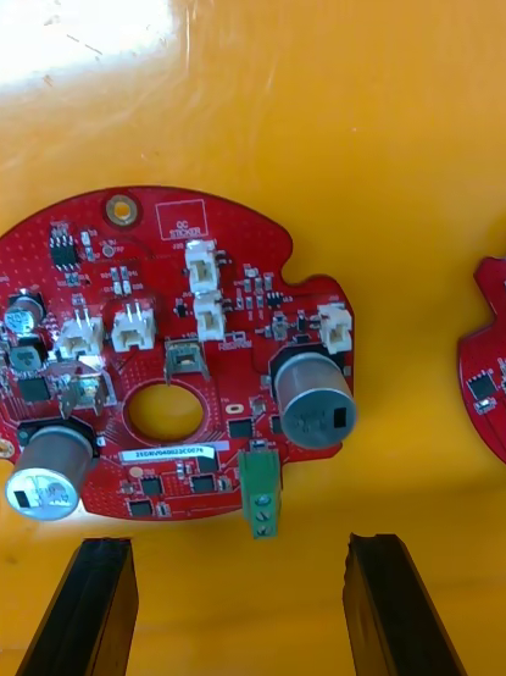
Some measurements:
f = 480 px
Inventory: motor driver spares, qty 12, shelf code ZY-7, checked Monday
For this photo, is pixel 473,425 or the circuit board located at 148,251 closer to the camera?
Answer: the circuit board located at 148,251
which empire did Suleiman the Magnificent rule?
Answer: The Ottoman Empire
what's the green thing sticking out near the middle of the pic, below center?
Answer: A screw terminal block
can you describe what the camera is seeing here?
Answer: A red circuit board with connectors and capacitors lies on a shiny yellow-orange surface, with part of another red board at the right edge and two dark gripper fingers at the bottom.
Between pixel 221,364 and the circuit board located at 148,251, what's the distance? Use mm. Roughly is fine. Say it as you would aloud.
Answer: thirty-one millimetres
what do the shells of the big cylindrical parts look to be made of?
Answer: Silvery metal
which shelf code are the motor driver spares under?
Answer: ZY-7
